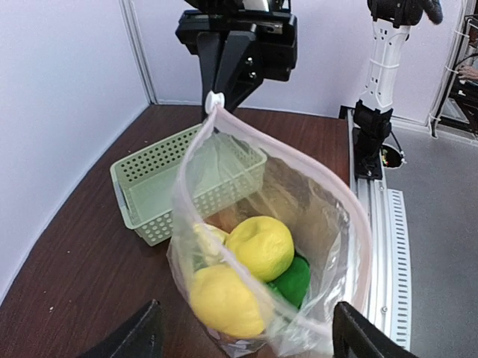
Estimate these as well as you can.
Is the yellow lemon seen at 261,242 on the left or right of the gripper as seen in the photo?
Right
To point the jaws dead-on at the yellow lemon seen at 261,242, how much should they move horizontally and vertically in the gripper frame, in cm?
Right 1.3 centimeters; down 5.8 centimeters
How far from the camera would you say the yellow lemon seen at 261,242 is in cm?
23.4 centimeters
